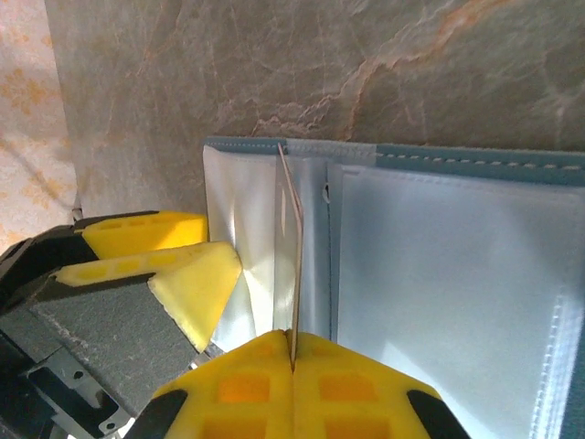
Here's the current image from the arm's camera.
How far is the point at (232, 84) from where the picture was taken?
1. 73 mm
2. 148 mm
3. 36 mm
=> 2
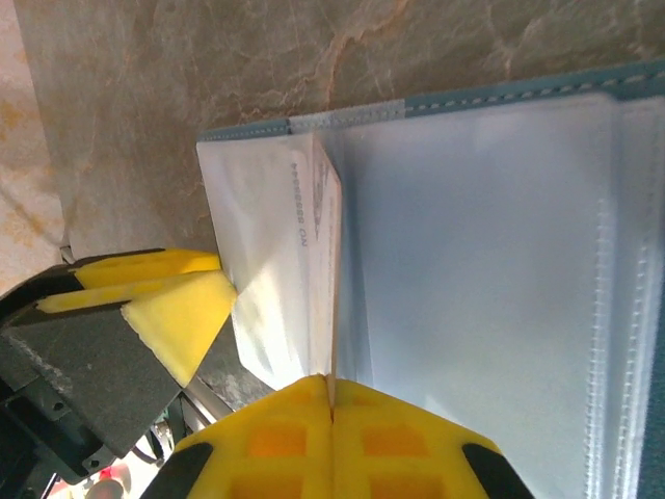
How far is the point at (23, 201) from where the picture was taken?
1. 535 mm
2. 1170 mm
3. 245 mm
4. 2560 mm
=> 1
